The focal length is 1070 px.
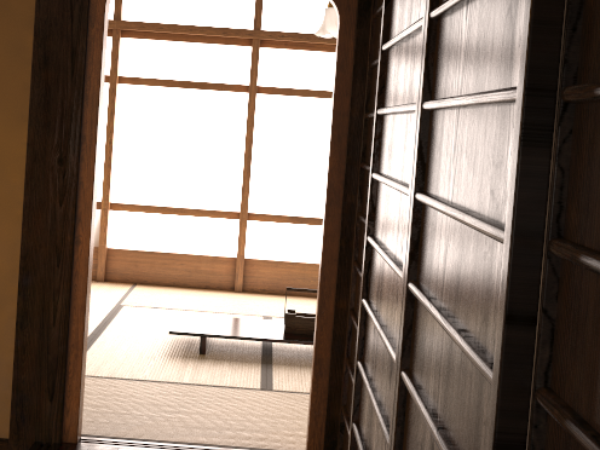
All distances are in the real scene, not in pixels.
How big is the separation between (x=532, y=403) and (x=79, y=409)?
10.4ft

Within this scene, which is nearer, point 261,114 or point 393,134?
point 393,134

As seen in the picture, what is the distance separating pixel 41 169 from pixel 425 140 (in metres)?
2.30

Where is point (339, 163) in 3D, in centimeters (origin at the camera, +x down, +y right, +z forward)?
(-24, 15, 423)

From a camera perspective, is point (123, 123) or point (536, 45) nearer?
point (536, 45)

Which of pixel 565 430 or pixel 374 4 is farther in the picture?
pixel 374 4

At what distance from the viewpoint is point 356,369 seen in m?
3.32

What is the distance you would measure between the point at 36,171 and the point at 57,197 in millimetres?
133

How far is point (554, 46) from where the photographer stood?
137 centimetres

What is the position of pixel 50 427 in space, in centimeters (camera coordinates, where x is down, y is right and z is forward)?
(81, -100, 429)

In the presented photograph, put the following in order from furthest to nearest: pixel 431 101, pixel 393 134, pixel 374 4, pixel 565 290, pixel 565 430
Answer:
pixel 374 4, pixel 393 134, pixel 431 101, pixel 565 290, pixel 565 430

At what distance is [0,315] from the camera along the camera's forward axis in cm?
425

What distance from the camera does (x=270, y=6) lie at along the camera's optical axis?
12554 millimetres

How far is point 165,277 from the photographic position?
8500 mm

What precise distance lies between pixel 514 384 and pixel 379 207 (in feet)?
5.81

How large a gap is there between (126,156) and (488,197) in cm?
1105

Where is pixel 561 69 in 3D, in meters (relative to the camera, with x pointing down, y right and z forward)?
(-0.20, 0.33, 1.37)

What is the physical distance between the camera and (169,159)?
12.5 m

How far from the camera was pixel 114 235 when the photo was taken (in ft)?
40.8

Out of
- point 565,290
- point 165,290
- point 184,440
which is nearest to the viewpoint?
point 565,290

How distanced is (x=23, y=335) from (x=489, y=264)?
3.01m

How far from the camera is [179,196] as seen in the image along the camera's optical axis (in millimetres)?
12502

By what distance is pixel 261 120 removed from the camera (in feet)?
41.3
